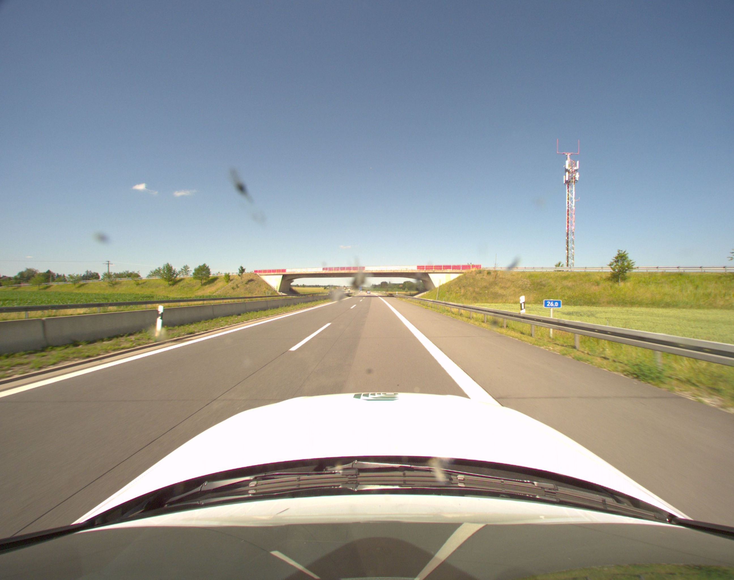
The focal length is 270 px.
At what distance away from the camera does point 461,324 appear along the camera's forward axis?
11.9m

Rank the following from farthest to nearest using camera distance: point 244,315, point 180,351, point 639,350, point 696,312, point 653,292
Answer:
point 653,292 > point 696,312 > point 244,315 > point 180,351 > point 639,350

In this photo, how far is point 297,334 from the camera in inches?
392

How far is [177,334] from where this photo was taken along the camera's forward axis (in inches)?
383

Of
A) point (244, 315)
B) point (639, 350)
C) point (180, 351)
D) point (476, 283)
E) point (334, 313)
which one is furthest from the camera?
point (476, 283)

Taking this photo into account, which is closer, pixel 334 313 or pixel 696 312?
pixel 334 313

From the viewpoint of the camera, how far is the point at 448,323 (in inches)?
486

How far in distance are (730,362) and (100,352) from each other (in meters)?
12.3

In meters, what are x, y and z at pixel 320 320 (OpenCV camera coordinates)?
(-2.75, 1.69, 14.49)

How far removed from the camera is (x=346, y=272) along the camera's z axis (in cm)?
7049

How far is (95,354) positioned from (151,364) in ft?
7.77

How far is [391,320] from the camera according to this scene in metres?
14.2

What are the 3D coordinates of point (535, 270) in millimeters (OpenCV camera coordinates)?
(32921, -3578, 55314)

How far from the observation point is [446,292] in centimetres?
4813

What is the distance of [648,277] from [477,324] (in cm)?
4273

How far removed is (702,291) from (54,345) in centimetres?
5468

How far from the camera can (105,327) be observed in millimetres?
8439

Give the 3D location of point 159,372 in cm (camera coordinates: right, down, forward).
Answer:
(-418, 162, 540)

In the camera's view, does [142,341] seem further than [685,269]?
No

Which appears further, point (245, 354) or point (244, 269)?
point (244, 269)

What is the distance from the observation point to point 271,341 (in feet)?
27.8

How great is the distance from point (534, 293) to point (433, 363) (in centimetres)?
4435

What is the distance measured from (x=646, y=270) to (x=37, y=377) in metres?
58.4
